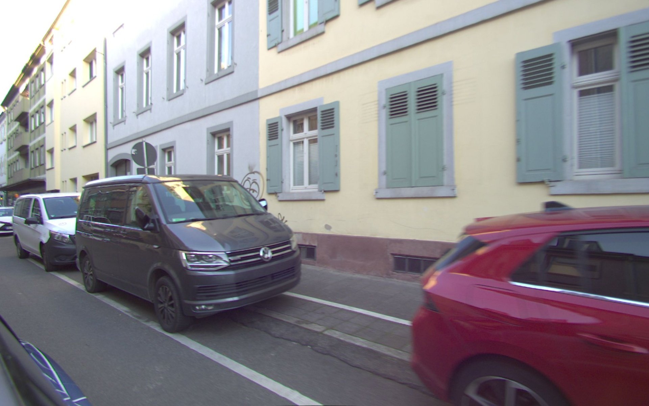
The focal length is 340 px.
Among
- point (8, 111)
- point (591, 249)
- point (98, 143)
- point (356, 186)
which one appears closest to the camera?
point (591, 249)

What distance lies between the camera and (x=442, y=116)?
17.9 feet

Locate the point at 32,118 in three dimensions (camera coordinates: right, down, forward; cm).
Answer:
(-2417, -679, 2845)

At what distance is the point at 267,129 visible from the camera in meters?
8.29

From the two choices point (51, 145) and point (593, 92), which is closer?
point (593, 92)

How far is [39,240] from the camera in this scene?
8.06 meters

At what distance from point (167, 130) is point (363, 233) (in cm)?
873

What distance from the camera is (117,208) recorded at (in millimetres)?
4777

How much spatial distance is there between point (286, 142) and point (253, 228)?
396 centimetres

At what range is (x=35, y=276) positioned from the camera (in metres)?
7.36

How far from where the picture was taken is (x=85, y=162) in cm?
1768

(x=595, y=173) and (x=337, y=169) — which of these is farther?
(x=337, y=169)

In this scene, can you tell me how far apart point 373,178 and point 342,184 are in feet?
2.37

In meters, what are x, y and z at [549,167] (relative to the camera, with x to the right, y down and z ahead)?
(3.06, -0.44, 4.47)

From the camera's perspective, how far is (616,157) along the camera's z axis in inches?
170

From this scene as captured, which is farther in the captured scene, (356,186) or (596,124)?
(356,186)

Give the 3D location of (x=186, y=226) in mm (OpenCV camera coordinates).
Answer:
(-1597, 291, 4048)

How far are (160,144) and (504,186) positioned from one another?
1122 centimetres

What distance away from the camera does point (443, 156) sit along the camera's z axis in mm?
5462

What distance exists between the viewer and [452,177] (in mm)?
5373

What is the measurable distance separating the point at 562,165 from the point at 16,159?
44.4m

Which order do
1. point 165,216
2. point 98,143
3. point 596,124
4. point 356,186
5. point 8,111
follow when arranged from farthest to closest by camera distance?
point 8,111, point 98,143, point 356,186, point 596,124, point 165,216

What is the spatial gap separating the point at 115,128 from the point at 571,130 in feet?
54.4
